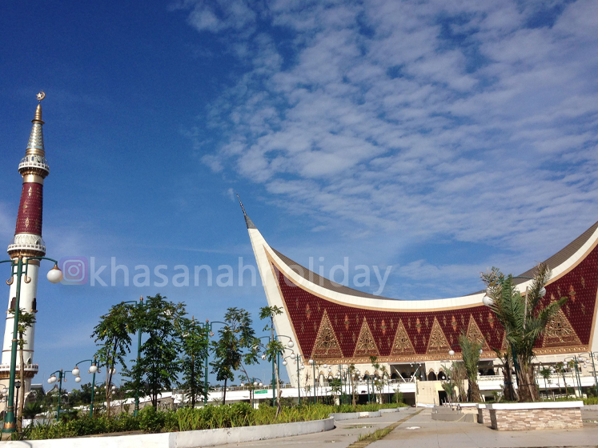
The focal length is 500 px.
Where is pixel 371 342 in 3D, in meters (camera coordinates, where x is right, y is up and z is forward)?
(8.25, -13.48, 56.58)

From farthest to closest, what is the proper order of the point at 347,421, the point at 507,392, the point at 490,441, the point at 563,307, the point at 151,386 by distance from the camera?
the point at 563,307
the point at 347,421
the point at 151,386
the point at 507,392
the point at 490,441

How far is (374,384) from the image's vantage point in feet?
159

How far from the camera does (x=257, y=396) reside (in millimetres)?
52983

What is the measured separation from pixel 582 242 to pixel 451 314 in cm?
1628

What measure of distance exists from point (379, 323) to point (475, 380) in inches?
1165

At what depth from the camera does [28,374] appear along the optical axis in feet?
132

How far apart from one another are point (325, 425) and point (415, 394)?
4206 centimetres

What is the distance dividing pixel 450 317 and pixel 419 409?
14.6m

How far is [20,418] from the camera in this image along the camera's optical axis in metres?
23.1

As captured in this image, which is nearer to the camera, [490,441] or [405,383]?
[490,441]

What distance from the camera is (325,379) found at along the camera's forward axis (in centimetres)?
5666

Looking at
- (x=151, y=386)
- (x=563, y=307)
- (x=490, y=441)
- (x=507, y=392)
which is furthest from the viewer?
(x=563, y=307)

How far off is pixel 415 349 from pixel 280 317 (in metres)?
15.7

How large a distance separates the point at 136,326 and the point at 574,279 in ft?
158

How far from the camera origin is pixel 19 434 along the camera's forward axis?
12.2m

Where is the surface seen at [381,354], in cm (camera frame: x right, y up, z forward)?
(932, -1482, 5652)

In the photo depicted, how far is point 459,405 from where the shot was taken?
25.3 meters

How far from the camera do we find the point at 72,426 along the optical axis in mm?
12656

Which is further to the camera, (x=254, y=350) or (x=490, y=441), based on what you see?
(x=254, y=350)

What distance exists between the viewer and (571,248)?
56700 millimetres

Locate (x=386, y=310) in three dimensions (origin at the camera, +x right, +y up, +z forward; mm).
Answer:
(10014, -9899, 57365)

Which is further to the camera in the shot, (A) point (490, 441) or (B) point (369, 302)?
(B) point (369, 302)
